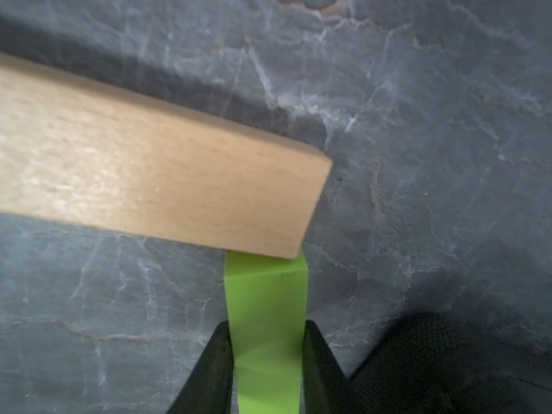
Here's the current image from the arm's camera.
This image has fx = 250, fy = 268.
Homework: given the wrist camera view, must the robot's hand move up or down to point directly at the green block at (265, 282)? Pointing the TCP at the green block at (265, 282) means moving it in the image up.
